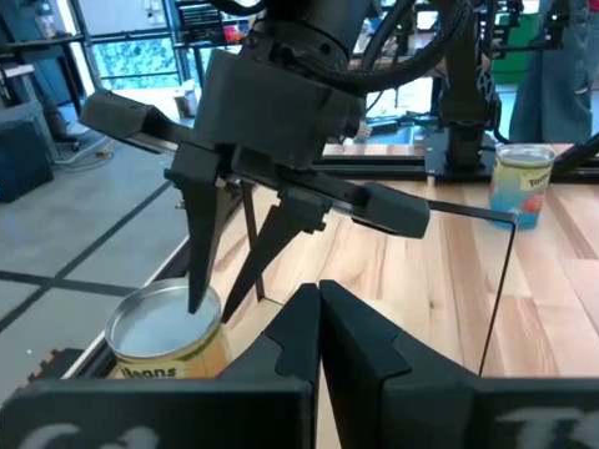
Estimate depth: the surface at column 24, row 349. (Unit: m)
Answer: 1.534
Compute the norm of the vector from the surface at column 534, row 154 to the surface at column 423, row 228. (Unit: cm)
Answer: 40.5
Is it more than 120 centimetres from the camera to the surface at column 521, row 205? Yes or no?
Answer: no
